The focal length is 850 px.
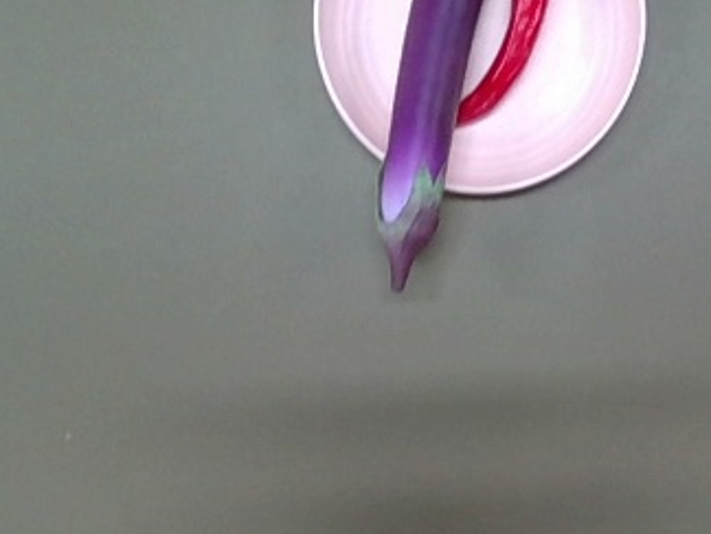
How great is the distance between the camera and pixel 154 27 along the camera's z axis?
567 millimetres

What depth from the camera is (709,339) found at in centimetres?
52.2

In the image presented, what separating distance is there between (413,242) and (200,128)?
0.163m

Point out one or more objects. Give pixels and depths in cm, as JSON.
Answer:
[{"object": "plate", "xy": [595, 86], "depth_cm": 51.8}]

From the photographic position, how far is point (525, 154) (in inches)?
20.74

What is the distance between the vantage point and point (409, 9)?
53.8cm

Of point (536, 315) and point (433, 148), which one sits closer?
point (433, 148)

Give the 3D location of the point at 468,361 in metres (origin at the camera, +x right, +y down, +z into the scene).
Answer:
(0.074, 0.061, 0.547)

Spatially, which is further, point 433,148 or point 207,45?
point 207,45

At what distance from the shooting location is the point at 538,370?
0.540 meters

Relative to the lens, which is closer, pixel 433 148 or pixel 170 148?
pixel 433 148

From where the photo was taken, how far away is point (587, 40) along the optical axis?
0.523m

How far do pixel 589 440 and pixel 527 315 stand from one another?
93mm

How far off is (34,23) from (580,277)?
0.375 meters

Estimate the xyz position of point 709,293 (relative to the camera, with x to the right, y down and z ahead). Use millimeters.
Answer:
(228, 16, 521)

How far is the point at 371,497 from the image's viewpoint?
560mm

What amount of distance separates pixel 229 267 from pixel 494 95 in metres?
0.200

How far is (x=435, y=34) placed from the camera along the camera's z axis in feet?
1.623
